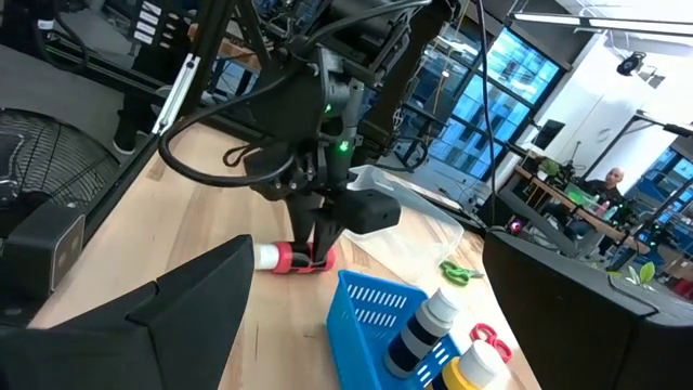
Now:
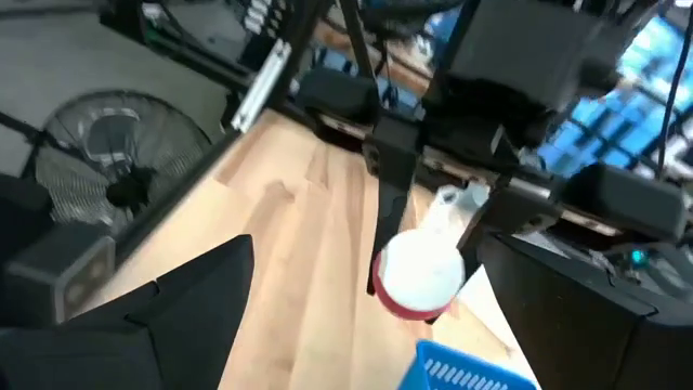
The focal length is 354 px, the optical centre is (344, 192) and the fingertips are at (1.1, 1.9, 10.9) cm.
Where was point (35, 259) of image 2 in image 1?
[31, 229]
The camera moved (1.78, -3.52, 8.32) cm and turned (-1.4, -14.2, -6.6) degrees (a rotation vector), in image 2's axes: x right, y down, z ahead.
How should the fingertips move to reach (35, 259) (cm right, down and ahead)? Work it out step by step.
Match in image 1: (31, 229)
Lens distortion: small
Corrected for the turn = (31, 229) rotated by (1.4, 14.2, 6.6) degrees = (160, 189)
Shift in x = 160 - 35 = 125 px
Pixels from centre = 160 - 344 = -184 px
Depth = (focal length * move right - pixels from centre * move ahead) / shift = (354 * 1.78 - (-184) * 8.32) / 125 = (630.12 - (-1530.88)) / 125 = 2161 / 125 = 17.3 cm
Right of the camera ≈ -15.4 cm
Down from the camera ≈ 3.3 cm
From the fingertips = (right, down, depth) - fingertips = (-15.4, 3.3, 17.3) - (1.1, 1.9, 10.9) = (-16.5, 1.4, 6.4) cm
Would the fingertips close on that exact spot? no
